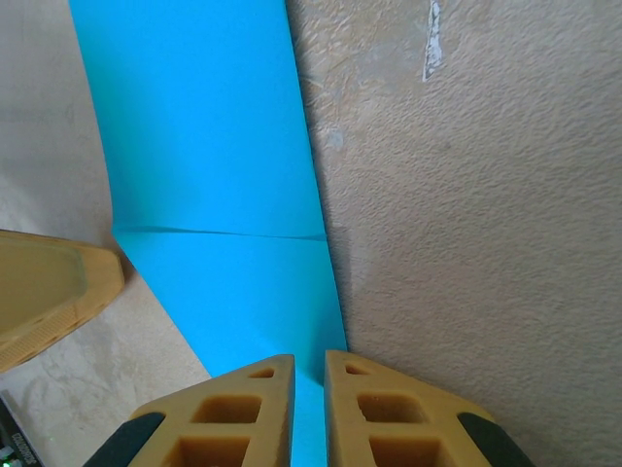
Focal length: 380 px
* **point <61, 203> vs point <63, 87> nearer:** point <63, 87>
* **point <549, 373> distance to camera (cm):** 6.4
* **farther item, point <367, 132> vs point <286, 280>:** point <286, 280>
* **point <398, 227> observed depth (cm):** 7.6
* **point <445, 332> distance to camera (cm):** 7.4
